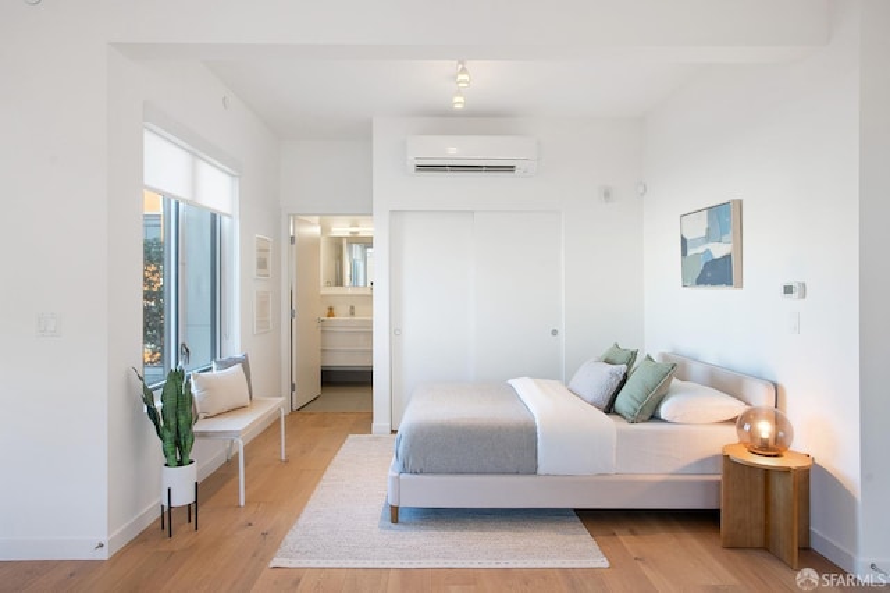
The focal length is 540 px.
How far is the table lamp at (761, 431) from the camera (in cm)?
259.0
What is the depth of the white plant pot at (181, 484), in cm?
277.1
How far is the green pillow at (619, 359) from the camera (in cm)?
365.5
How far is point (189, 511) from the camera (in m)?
2.758
